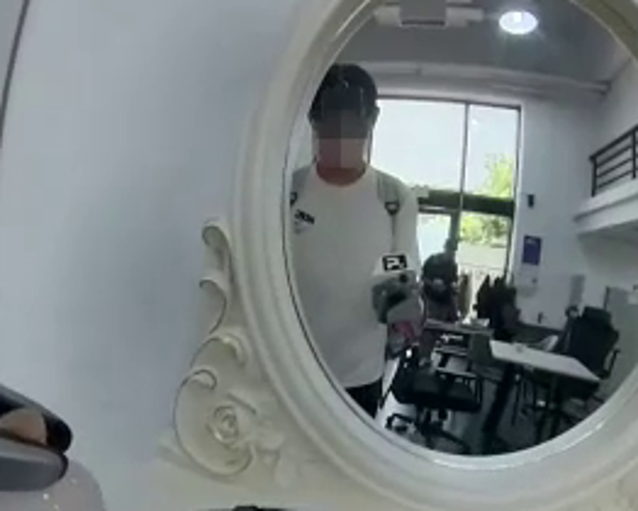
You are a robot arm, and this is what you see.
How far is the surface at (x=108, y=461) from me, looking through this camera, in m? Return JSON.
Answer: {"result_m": 0.479}
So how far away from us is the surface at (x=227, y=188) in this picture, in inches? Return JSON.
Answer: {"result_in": 17.3}
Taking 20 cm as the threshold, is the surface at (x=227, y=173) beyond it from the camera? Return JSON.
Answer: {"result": true}
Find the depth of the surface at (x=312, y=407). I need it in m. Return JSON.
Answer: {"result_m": 0.361}
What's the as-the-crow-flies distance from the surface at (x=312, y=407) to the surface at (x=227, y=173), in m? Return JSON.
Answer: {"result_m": 0.288}
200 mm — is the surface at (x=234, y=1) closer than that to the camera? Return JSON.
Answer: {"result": false}
